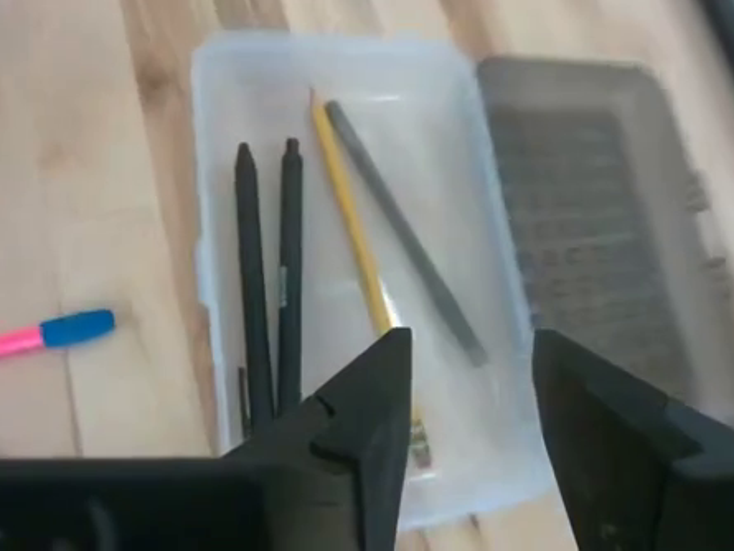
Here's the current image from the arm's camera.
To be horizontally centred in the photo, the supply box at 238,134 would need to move right.
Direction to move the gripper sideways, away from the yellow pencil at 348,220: right.
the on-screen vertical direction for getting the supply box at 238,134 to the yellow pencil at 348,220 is down
